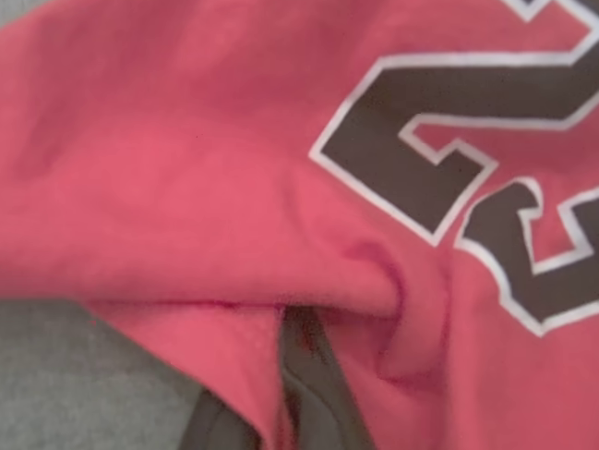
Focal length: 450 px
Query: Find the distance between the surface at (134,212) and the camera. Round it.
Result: roughly 9 centimetres
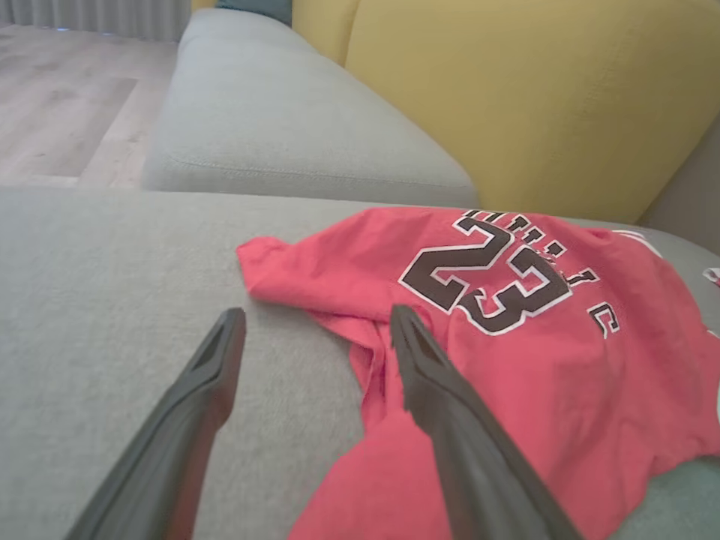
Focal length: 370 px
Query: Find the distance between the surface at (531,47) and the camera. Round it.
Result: roughly 64 centimetres
